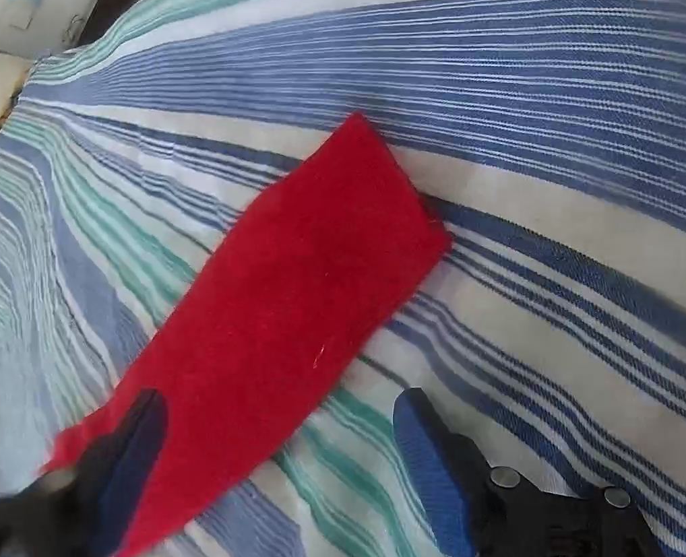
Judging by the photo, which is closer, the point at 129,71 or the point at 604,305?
the point at 604,305

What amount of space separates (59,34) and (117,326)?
1.82 m

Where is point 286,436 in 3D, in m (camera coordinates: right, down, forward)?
(-0.023, 0.068, 0.170)

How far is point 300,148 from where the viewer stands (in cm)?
18.2

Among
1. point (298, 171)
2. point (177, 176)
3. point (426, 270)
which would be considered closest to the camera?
point (426, 270)

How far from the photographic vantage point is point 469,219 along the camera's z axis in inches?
5.10

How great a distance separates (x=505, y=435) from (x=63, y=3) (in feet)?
6.88

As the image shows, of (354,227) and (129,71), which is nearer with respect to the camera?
(354,227)

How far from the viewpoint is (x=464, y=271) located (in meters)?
0.13

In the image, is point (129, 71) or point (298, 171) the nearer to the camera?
point (298, 171)

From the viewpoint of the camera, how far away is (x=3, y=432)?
38.13 inches

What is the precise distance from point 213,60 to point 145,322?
0.19 metres

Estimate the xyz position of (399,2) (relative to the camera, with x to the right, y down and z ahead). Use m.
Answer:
(0.026, -0.106, 0.135)

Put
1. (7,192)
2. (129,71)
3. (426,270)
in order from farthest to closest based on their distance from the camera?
(7,192) > (129,71) > (426,270)

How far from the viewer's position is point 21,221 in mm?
963

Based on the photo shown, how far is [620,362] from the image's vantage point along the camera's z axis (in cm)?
8.6

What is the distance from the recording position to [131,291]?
0.29m

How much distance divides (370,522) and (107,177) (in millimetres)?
378

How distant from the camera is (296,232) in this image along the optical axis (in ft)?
0.55

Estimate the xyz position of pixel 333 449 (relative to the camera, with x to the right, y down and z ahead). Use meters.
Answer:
(-0.002, 0.066, 0.153)

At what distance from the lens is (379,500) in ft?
0.44

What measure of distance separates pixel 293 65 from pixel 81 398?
368 millimetres

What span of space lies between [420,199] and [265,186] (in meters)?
0.09
